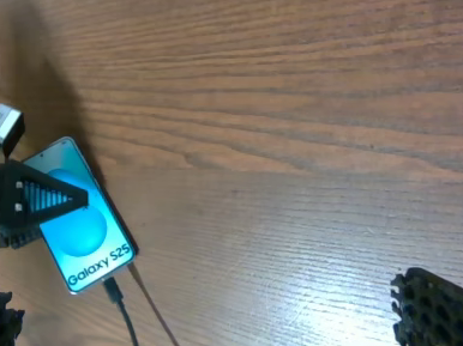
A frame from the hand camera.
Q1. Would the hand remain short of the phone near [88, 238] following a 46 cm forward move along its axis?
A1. No.

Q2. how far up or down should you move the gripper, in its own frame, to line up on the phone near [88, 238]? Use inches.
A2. Shift 5.5 in down.

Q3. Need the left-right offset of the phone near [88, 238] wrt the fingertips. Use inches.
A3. Roughly 3.9 in left.

